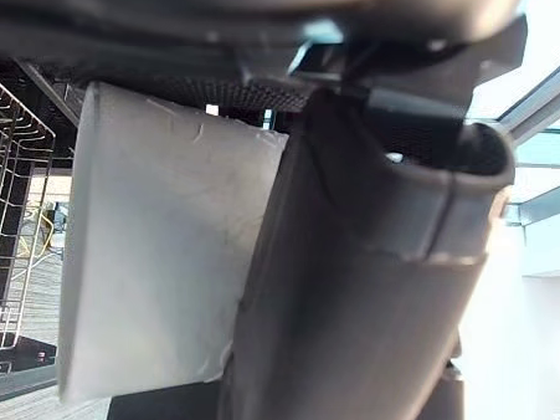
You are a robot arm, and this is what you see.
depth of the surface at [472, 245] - 0.054 m.
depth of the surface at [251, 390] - 0.066 m.
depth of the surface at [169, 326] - 0.085 m.
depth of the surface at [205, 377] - 0.091 m.
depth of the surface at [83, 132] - 0.080 m.
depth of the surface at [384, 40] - 0.051 m.
